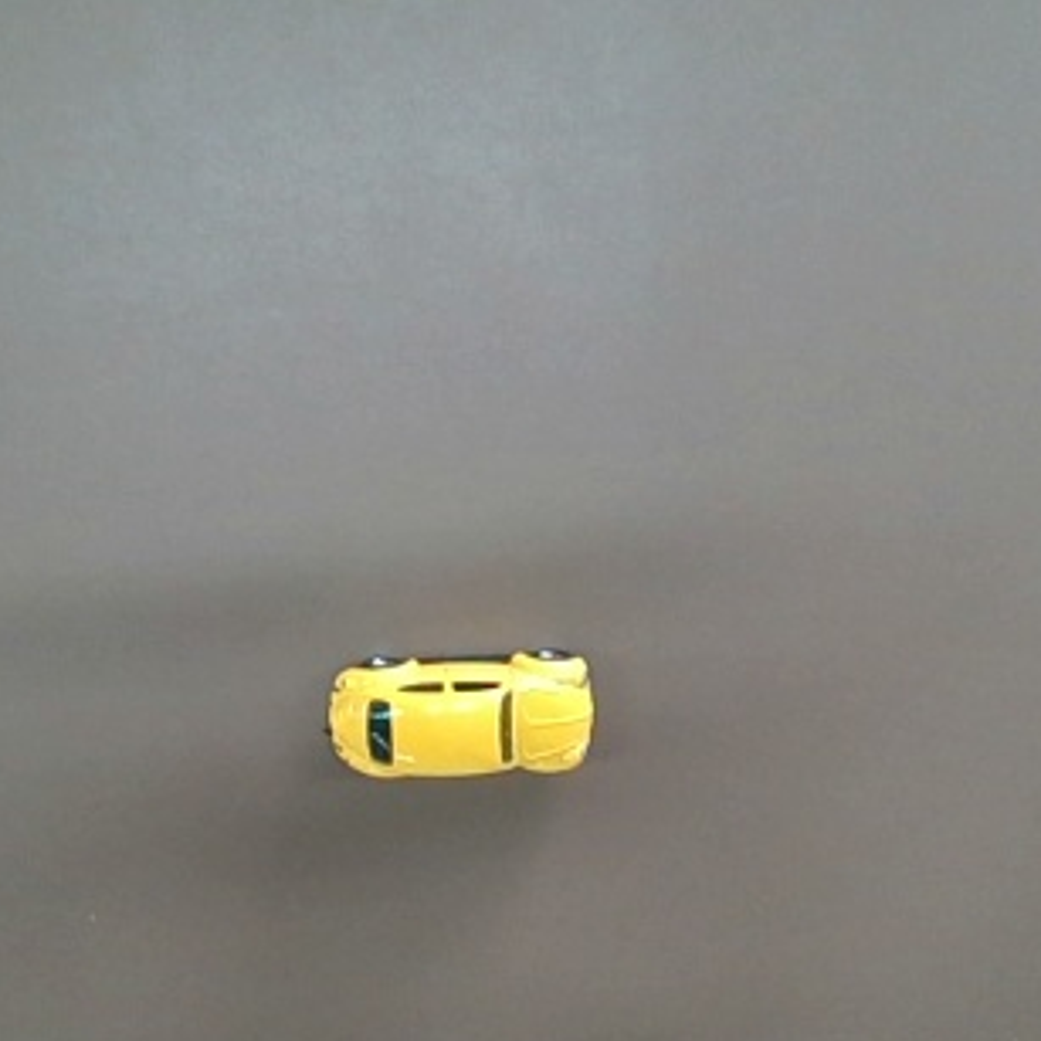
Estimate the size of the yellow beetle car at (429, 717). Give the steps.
Physical span ~ 10.7 cm
Endpoints: (326, 722), (594, 710)
Apparent span = sqrt((594 - 326)**2 + (722 - 710)**2) = 268 px
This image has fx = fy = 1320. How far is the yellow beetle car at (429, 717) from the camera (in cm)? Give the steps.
Depth = focal length * physical span / apparent span = 1320 * 10.7 / 268 = 52.7 cm
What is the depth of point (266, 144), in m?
0.501
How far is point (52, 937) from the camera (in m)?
0.557
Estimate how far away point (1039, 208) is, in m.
0.518
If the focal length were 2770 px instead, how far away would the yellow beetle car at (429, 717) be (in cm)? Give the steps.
Depth = focal length * physical span / apparent span = 2770 * 10.7 / 268 = 110.6 cm
